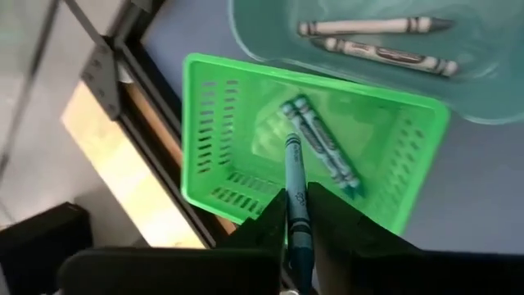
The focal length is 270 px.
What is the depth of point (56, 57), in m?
1.609
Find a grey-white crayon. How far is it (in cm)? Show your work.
Position in the image: (431, 65)
Edges: (311, 39), (457, 70)
Apparent size = √((457 − 311)² + (70 − 39)²) = 149 px
True size ≈ 9.0 cm
Distance from the camera = focal length × true size / apparent size = 270 × 9.0 / 149 = 16.3 cm
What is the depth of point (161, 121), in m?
0.252
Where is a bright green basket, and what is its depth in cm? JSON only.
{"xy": [386, 124], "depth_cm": 18.2}
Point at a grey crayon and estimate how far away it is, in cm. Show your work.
Position in the image: (288, 109)
Edges: (284, 103), (353, 196)
Apparent size = √((353 − 284)² + (196 − 103)²) = 116 px
True size ≈ 9.0 cm
Distance from the camera = focal length × true size / apparent size = 270 × 9.0 / 116 = 20.9 cm
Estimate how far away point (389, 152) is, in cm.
18.3
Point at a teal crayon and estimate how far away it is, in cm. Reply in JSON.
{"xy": [299, 224], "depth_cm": 8.4}
